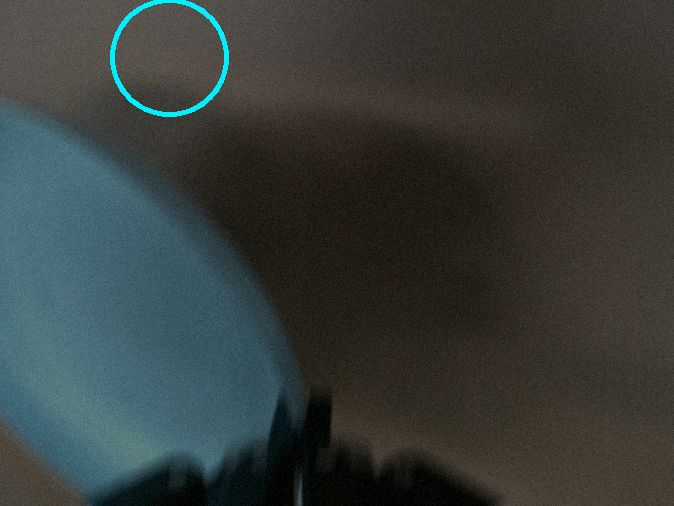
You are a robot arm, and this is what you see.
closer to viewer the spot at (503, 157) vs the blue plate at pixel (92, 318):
The spot at (503, 157).
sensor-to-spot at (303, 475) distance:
0.111 metres.
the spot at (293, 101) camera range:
0.183 metres.
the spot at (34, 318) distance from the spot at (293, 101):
0.143 metres.
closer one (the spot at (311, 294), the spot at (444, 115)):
The spot at (444, 115).
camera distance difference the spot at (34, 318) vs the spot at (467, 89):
0.044 metres.
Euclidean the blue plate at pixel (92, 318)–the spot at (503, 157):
0.172 metres.
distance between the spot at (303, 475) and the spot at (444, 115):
0.121 metres.
